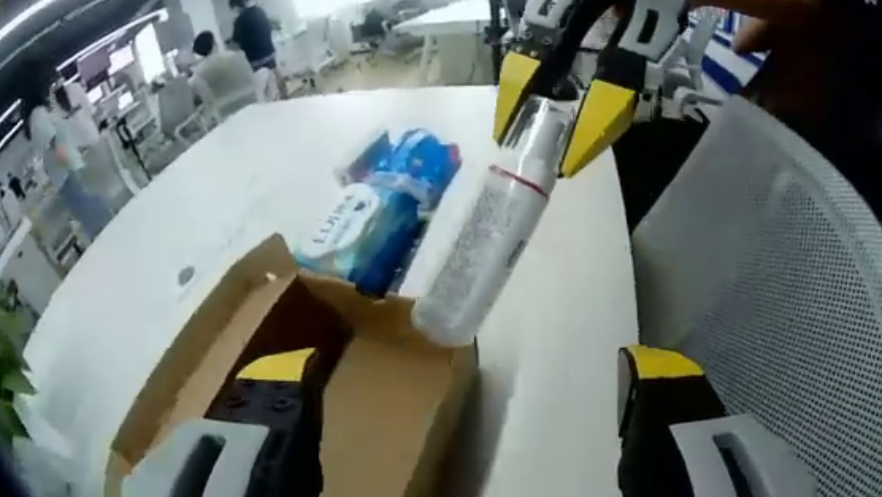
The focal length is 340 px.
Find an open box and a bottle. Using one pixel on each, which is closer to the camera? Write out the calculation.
Open box: at (346, 396), depth ≈ 25.1 cm
Bottle: at (481, 245), depth ≈ 13.9 cm
Comparison: 13.9 < 25.1
Closer to the camera: bottle
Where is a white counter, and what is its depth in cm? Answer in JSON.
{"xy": [227, 221], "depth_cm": 47.5}
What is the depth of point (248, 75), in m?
2.191
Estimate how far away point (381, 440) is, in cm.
21.8
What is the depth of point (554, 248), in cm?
37.4
